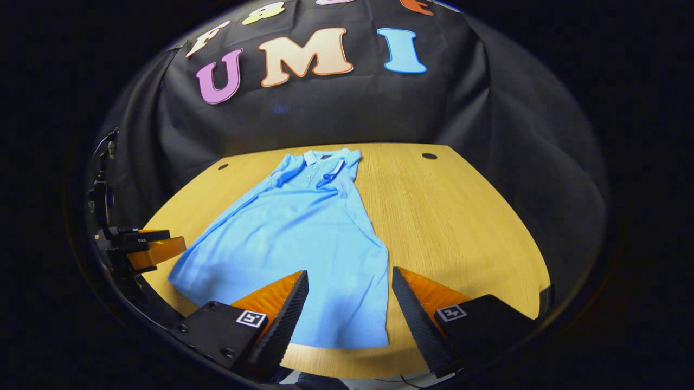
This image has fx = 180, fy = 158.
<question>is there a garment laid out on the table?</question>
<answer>Yes, there is.</answer>
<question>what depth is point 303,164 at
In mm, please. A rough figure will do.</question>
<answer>Depth: 505 millimeters.</answer>
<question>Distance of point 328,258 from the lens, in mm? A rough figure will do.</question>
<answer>I'd say 251 millimeters.</answer>
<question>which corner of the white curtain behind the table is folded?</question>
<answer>The curtain behind the table is black, not white.</answer>
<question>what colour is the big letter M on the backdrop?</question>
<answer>The M is a pale peach orange.</answer>
